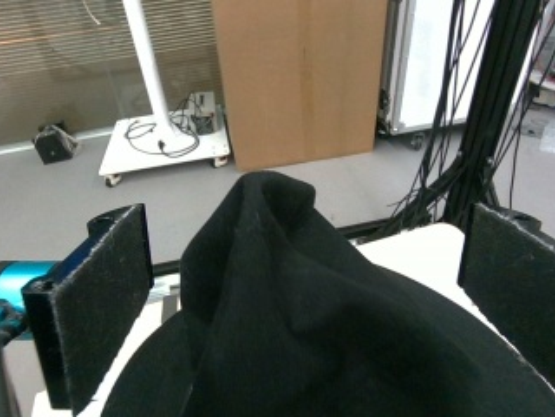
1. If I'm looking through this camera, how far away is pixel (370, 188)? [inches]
70.2 in
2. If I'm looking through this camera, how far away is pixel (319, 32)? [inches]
64.3 in
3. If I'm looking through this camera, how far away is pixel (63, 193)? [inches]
75.0 in
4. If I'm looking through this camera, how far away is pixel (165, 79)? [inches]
87.6 in
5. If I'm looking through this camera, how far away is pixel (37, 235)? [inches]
64.8 in
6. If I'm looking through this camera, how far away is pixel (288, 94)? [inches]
69.6 in
